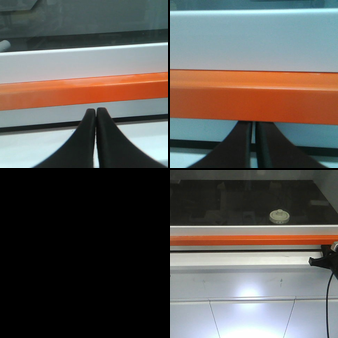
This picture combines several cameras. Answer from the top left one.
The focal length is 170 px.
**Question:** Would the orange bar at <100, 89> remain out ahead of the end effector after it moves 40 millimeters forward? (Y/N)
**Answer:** Y.

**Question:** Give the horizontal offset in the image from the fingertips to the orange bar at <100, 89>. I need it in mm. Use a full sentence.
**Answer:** The lateral move that lines the hand up with the orange bar at <100, 89> is 5 millimeters right.

